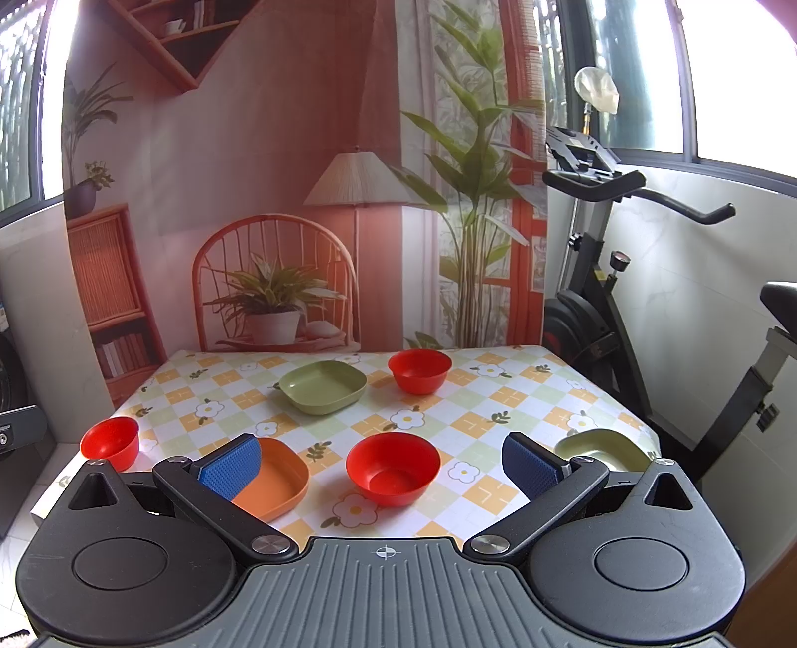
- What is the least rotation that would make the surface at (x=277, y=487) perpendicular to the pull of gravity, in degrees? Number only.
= 3
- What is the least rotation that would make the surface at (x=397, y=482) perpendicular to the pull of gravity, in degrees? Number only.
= 6
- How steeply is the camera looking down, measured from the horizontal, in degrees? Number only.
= 22
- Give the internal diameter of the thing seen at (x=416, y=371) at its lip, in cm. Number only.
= 10.7
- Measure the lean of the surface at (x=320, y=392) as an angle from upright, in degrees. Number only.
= 85
